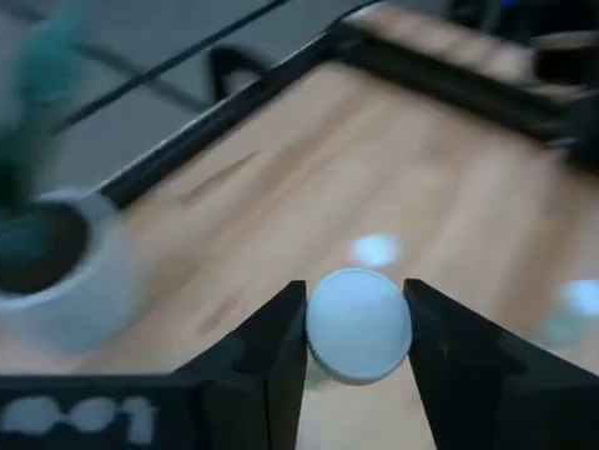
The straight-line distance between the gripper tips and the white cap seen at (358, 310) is 1.5 centimetres.
